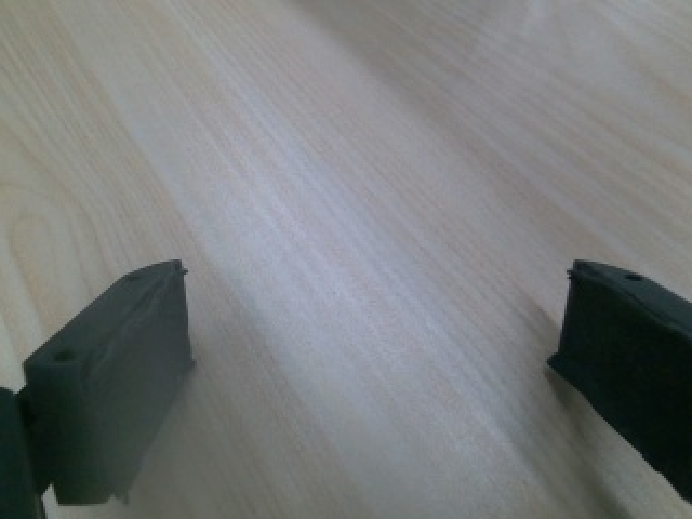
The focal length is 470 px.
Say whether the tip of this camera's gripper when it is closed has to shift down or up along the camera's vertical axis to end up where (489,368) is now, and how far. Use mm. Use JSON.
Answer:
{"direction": "down", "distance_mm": 24}

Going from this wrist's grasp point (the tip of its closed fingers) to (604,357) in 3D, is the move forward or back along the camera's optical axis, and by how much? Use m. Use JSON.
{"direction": "back", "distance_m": 0.023}

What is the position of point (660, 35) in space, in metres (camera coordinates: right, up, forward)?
(0.138, 0.098, 0.209)

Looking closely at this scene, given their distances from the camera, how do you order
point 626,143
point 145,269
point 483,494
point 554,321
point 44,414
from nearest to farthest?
1. point 44,414
2. point 145,269
3. point 483,494
4. point 554,321
5. point 626,143

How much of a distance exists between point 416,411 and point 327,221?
0.216ft

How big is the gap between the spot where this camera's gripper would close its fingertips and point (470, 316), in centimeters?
4.2

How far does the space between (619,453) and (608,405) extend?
2.8cm

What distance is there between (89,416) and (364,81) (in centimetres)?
16.5

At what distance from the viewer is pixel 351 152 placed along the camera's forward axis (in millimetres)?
171

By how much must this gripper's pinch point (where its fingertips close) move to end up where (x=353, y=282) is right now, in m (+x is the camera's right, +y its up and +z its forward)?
(-0.003, -0.001, 0.032)

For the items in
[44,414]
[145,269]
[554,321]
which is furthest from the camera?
[554,321]

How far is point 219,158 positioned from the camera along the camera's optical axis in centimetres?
16.8

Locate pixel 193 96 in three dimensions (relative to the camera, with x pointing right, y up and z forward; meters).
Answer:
(-0.061, 0.065, 0.185)

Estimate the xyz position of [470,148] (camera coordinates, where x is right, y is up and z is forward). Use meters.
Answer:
(0.045, 0.041, 0.173)

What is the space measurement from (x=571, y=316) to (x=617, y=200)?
8.5cm

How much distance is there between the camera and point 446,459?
4.71 inches

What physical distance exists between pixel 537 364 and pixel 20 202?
0.174 meters

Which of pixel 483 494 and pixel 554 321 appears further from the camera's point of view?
pixel 554 321

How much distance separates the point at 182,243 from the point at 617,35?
8.04 inches

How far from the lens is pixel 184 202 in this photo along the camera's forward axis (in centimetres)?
15.8

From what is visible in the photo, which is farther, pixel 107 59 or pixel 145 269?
pixel 107 59

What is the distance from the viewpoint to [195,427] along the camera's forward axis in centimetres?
12.2

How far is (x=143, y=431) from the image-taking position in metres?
0.080

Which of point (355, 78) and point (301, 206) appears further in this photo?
point (355, 78)

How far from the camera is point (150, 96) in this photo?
0.604 feet

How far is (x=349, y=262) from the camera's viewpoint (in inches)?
5.81

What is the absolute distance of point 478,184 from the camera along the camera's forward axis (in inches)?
6.49
